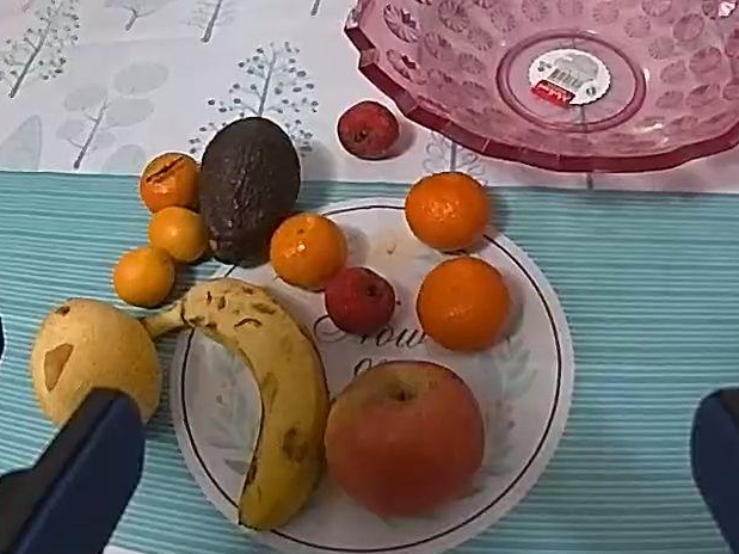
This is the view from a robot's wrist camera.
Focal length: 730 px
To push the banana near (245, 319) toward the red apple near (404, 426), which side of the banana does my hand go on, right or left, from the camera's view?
left
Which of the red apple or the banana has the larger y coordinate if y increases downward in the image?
the red apple
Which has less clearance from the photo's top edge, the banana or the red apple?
the banana
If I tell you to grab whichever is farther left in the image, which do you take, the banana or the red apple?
the banana
